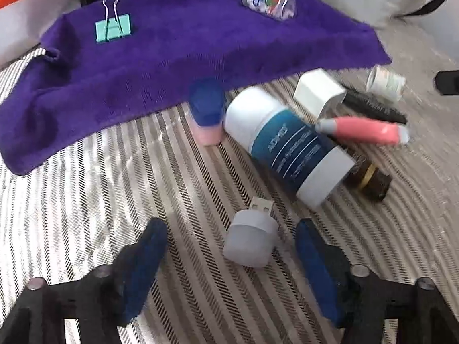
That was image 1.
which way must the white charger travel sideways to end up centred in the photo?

Left.

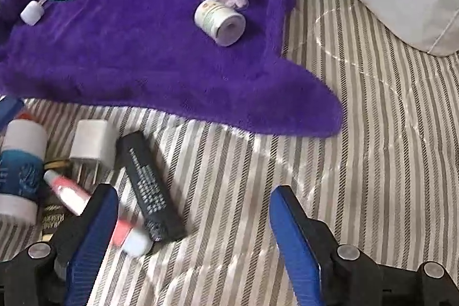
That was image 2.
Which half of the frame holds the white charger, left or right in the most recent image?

Left.

